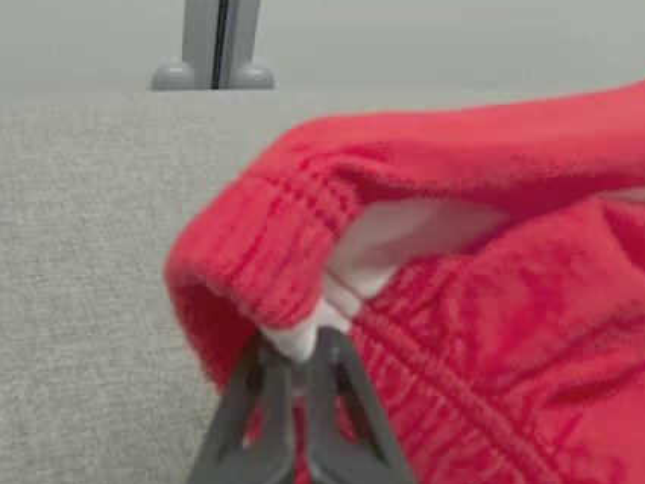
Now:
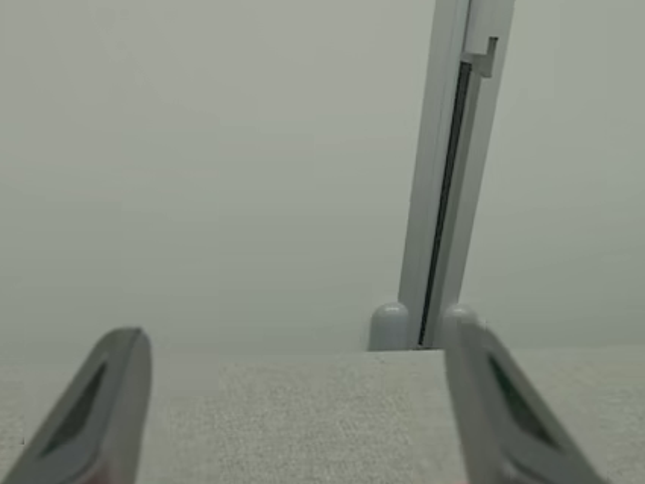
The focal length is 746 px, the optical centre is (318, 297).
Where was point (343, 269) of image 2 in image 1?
[113, 15]
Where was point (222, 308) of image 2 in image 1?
out of view
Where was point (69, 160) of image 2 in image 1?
out of view
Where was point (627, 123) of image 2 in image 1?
out of view
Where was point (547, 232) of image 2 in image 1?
out of view
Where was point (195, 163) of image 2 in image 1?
out of view
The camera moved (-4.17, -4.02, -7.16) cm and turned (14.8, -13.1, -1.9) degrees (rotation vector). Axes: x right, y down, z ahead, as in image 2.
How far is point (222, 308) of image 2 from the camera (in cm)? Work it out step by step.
In image 1: out of view, so can't triangulate
Estimated depth ≈ 73.9 cm
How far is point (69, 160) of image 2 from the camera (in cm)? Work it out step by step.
In image 1: out of view, so can't triangulate
Estimated depth ≈ 65.3 cm
